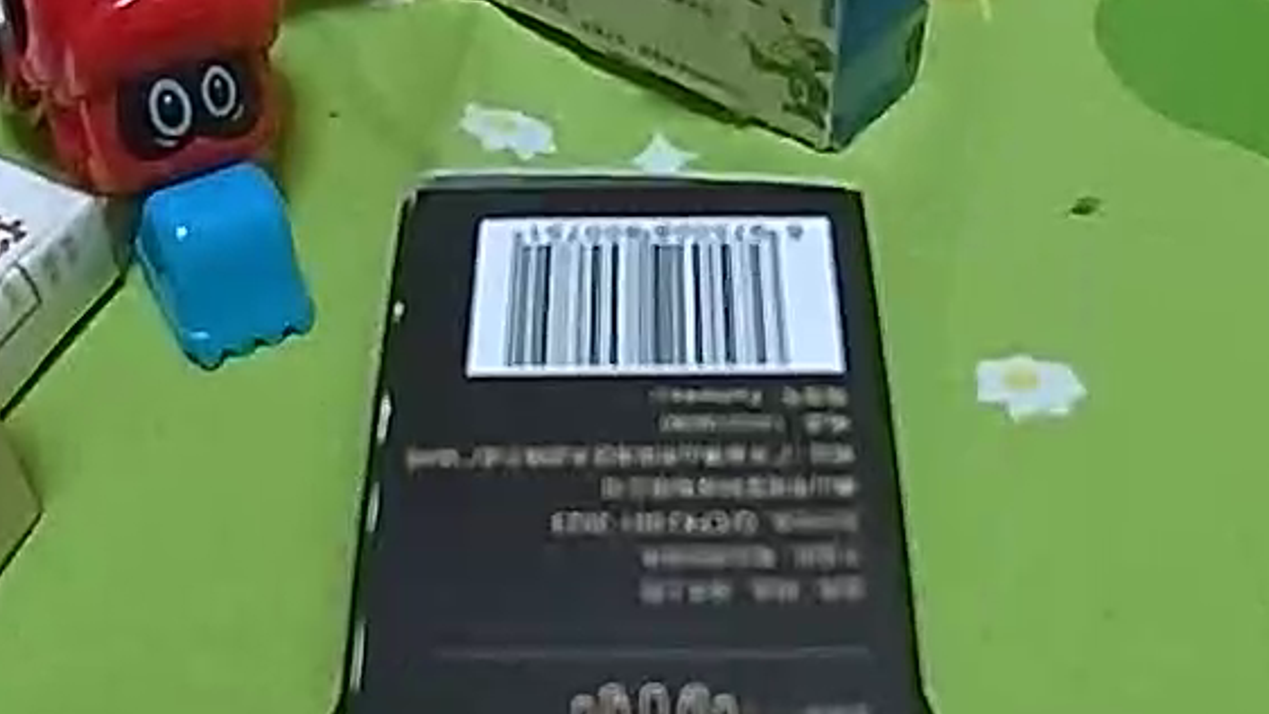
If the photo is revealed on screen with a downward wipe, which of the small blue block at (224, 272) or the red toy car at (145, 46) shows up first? The red toy car.
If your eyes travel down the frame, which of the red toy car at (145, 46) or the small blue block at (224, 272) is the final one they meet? The small blue block.
